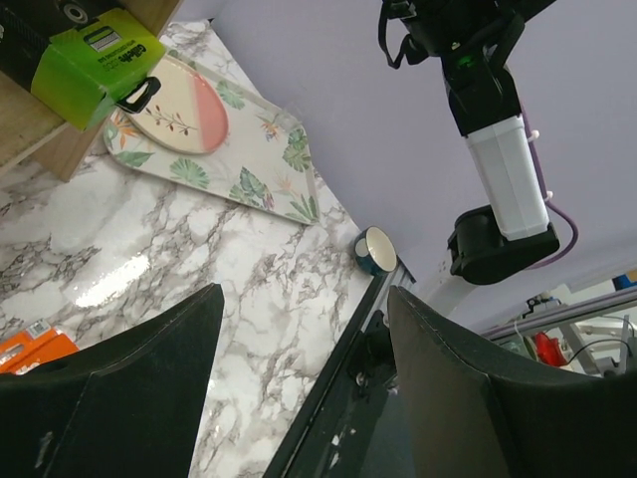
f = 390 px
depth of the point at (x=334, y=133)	95.4 cm
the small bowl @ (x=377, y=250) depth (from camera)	88.6 cm
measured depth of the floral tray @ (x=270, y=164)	82.9 cm
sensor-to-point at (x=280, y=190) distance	81.5 cm
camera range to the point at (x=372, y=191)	98.6 cm
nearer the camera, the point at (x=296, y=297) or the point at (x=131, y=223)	The point at (x=131, y=223)
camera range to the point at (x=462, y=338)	9.2 cm
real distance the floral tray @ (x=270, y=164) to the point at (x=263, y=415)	49.3 cm
